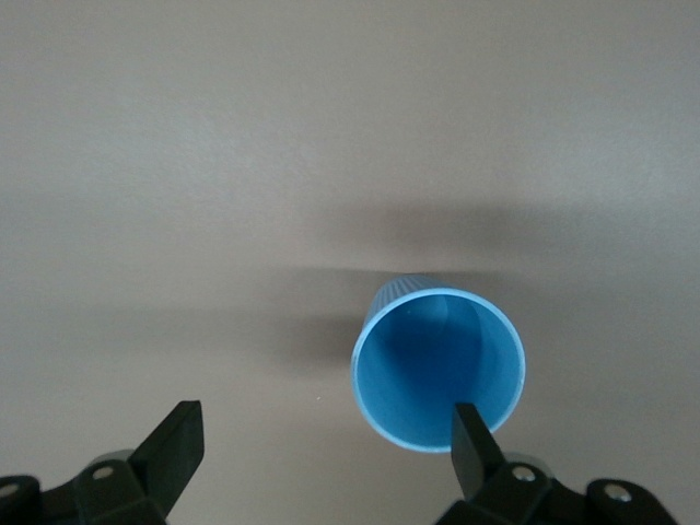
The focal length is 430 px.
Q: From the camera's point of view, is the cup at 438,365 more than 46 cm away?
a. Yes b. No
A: b. No
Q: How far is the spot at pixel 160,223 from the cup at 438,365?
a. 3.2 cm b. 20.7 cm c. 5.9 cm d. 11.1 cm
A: b. 20.7 cm
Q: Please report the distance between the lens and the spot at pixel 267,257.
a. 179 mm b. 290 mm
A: b. 290 mm
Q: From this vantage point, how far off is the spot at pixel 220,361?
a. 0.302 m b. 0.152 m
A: a. 0.302 m
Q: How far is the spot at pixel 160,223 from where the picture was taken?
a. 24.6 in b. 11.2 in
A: b. 11.2 in
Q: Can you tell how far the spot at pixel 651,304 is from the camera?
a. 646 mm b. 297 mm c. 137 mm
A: b. 297 mm
